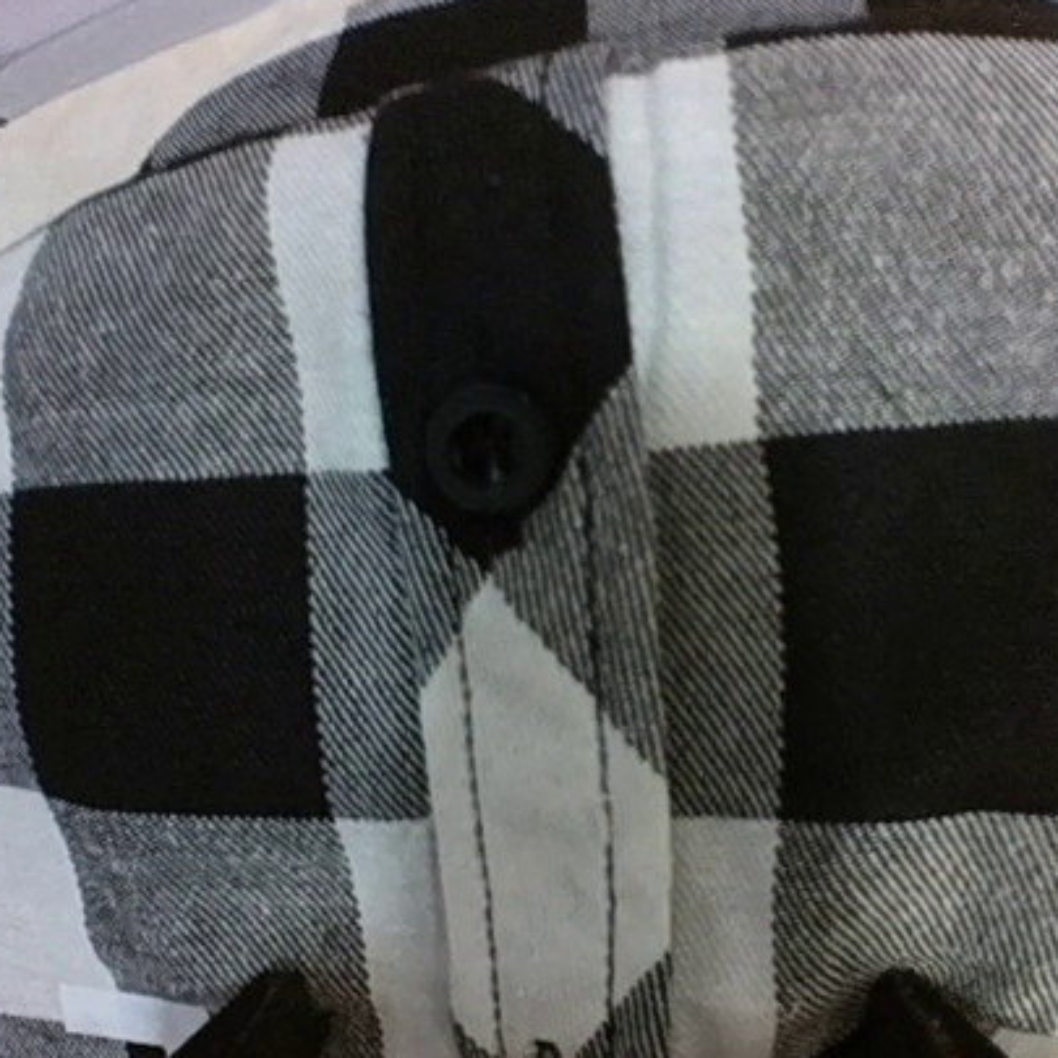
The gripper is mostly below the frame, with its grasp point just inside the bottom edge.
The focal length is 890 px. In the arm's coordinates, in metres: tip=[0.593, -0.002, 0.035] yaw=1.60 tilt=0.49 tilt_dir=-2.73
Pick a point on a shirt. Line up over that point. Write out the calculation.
Shirt: pixel (685, 502)
Where the gripper would land: (586, 1027)
Offset right in the image: about 0.011 m
Offset up in the image: about 0.058 m
Image right, in the arm's axes = (cos(yaw), sin(yaw)) = (cos(1.60), sin(1.60)) = (-0.029, 1.000)
Image up, in the arm's axes = (-sin(yaw), cos(yaw)) = (-1.000, -0.029)
Move = offset right * image right + offset up * image up = 0.011 * (-0.029, 1.000) + 0.058 * (-1.000, -0.029) = (-0.058, 0.009) m
Target = tip + move = (0.593, -0.002) + (-0.058, 0.009) = (0.535, 0.007) m
Length of the move = sqrt((-0.058)^2 + 0.009^2) = 0.059 m
Lined up before the move (within 0.02 m)? 0.059 >= 0.02, so no
